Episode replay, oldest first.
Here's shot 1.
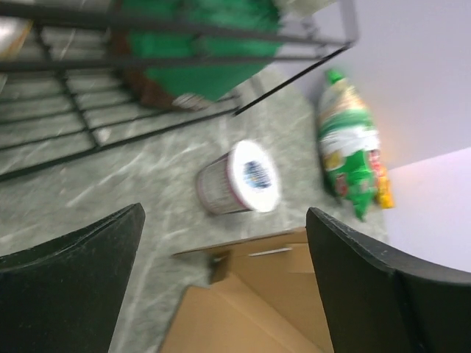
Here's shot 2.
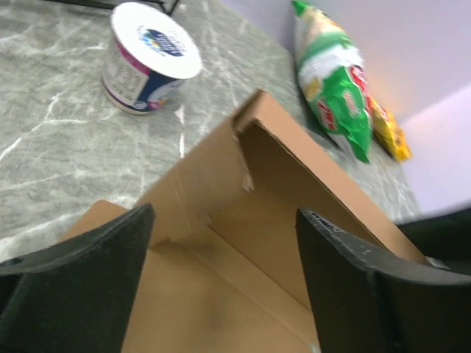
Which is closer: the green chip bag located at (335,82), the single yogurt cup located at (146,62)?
The single yogurt cup.
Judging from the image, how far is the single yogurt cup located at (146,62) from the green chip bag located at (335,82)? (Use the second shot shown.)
29 cm.
